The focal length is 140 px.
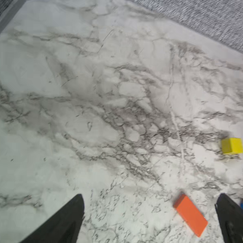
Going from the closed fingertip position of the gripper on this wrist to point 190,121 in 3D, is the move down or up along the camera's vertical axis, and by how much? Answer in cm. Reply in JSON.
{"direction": "up", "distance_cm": 5.4}

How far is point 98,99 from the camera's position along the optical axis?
0.288 m

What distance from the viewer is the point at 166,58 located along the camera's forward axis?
33.4 centimetres

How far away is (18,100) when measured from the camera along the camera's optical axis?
278 millimetres

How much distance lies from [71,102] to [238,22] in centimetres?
49.6

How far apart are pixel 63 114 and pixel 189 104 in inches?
10.42

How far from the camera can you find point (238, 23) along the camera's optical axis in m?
0.344

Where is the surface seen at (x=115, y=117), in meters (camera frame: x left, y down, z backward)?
(0.010, -0.007, -0.279)

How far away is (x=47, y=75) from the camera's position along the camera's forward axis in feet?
0.972

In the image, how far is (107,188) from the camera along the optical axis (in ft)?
0.789

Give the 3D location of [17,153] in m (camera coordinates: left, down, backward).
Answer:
(0.159, 0.048, -0.252)

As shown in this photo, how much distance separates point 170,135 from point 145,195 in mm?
119

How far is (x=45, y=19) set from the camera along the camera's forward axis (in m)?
0.335

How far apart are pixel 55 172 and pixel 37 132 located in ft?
0.230

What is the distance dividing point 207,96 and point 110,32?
0.915ft

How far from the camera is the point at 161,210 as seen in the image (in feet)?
0.763

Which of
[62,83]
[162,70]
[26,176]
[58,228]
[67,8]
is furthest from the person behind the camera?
[67,8]

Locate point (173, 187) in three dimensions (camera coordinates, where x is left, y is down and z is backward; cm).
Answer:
(-9.9, 11.9, -24.4)

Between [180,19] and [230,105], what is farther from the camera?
[180,19]

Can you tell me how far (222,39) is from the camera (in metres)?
0.390

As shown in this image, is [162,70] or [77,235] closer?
[77,235]

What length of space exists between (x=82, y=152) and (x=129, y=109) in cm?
11.5

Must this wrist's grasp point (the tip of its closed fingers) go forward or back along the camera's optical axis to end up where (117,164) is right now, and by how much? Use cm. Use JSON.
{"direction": "forward", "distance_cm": 16.2}

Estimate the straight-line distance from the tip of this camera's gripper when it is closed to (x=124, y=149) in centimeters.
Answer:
17.1

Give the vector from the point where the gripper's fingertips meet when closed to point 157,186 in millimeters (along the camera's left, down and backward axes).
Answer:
(-49, 61, -153)

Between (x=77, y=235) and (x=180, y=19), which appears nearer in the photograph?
(x=77, y=235)

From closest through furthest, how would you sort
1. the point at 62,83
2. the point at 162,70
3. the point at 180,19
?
the point at 62,83 → the point at 162,70 → the point at 180,19
